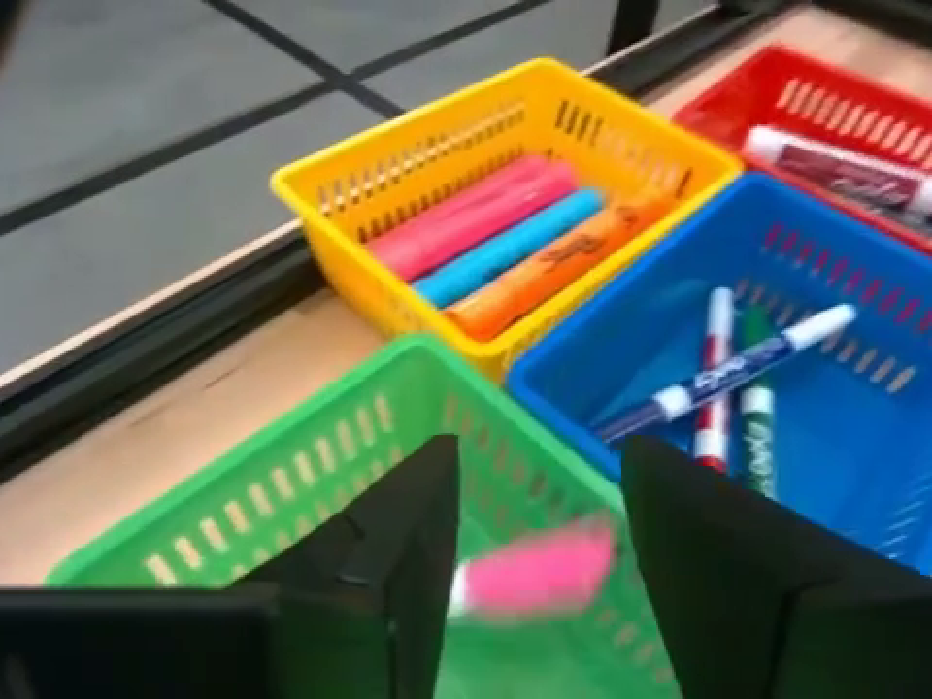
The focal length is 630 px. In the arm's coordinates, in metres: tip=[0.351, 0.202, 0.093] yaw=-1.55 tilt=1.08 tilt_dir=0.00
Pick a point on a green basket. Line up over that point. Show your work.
Green basket: at (263, 501)
Going straight down, the gripper lands at: (521, 611)
Offset right in the picture ≈ -0.069 m
Offset up in the picture ≈ 0.025 m
Picture right, in the arm's axes = (cos(yaw), sin(yaw)) = (cos(-1.55), sin(-1.55)) = (0.021, -1.000)
Picture up, in the arm's axes = (-sin(yaw), cos(yaw)) = (1.000, 0.021)
Move = offset right * picture right + offset up * picture up = -0.069 * (0.021, -1.000) + 0.025 * (1.000, 0.021) = (0.024, 0.070) m
Target = tip + move = (0.351, 0.202) + (0.024, 0.070) = (0.375, 0.272) m
Length of the move = sqrt(0.024^2 + 0.070^2) = 0.074 m
Lined up to begin with (within 0.02 m)? 0.074 >= 0.02, so no
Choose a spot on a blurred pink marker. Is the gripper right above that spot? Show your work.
Blurred pink marker: at (532, 573)
Going straight down, the gripper lands at: (521, 611)
Offset right in the picture ≈ 0.002 m
Offset up in the picture ≈ 0.007 m
Picture right, in the arm's axes = (cos(yaw), sin(yaw)) = (cos(-1.55), sin(-1.55)) = (0.021, -1.000)
Picture up, in the arm's axes = (-sin(yaw), cos(yaw)) = (1.000, 0.021)
Move = offset right * picture right + offset up * picture up = 0.002 * (0.021, -1.000) + 0.007 * (1.000, 0.021) = (0.007, -0.002) m
Target = tip + move = (0.351, 0.202) + (0.007, -0.002) = (0.358, 0.200) m
Length of the move = sqrt(0.007^2 + (-0.002)^2) = 0.007 m
Lined up (within 0.02 m)? 0.007 < 0.02, so yes
